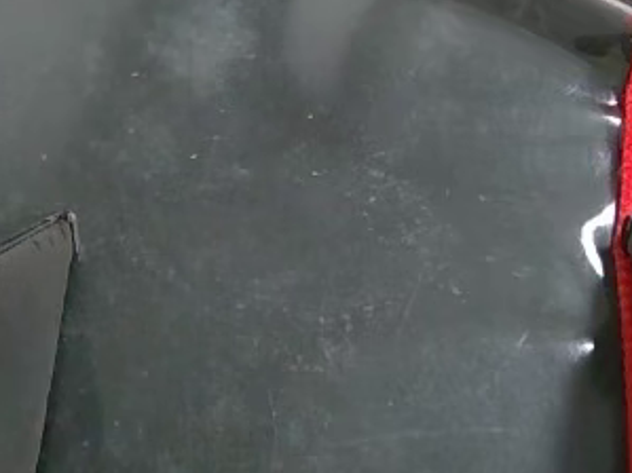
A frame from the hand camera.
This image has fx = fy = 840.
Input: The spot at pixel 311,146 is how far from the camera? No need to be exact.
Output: The spot at pixel 311,146 sits about 118 millimetres away.
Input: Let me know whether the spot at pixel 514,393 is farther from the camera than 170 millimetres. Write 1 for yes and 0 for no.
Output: 0
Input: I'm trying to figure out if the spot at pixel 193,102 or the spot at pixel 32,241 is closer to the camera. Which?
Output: The spot at pixel 32,241 is closer to the camera.
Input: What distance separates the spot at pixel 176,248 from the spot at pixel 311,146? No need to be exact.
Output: 24 millimetres or so.
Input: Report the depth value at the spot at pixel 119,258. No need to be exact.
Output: Close to 109 millimetres.
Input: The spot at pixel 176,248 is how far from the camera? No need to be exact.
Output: Depth: 110 millimetres.
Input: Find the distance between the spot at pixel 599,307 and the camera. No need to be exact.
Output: Looks like 108 millimetres.
